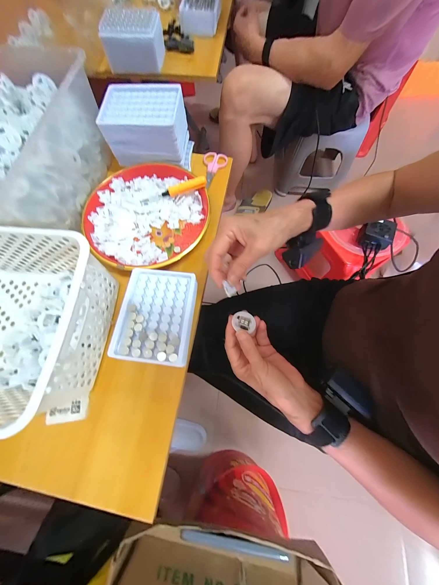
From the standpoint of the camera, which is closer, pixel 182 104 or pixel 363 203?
pixel 363 203

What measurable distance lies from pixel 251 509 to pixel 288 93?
1.018m

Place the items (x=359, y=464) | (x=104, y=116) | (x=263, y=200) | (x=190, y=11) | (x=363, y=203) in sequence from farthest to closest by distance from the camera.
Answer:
(x=263, y=200), (x=190, y=11), (x=104, y=116), (x=363, y=203), (x=359, y=464)

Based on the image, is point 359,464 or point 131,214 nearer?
point 359,464

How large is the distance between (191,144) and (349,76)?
20.65 inches

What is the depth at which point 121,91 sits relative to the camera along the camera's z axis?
349 millimetres

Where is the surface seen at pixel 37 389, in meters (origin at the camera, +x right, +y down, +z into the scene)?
(-0.173, 0.092, 0.190)

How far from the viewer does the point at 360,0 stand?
0.407 metres

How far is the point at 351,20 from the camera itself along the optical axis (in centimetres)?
42.0

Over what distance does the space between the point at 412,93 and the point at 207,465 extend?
214.2 centimetres

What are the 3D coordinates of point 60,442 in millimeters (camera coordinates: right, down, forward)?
(-209, 197, 263)

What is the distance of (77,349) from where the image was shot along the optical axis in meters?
0.230

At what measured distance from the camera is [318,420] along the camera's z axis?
0.769 ft

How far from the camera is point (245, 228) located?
23.1cm

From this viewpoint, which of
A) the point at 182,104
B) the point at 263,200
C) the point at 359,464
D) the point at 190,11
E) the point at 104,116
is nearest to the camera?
the point at 359,464

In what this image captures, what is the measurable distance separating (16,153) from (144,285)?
26.3 cm

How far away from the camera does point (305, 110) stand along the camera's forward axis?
612 mm

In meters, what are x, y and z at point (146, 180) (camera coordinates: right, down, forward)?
(-0.142, -0.217, 0.389)

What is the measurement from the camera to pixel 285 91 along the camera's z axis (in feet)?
1.781

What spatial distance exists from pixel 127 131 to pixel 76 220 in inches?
6.86

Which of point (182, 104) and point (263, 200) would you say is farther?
point (263, 200)

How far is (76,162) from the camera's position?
330 mm

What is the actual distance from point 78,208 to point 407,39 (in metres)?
0.897
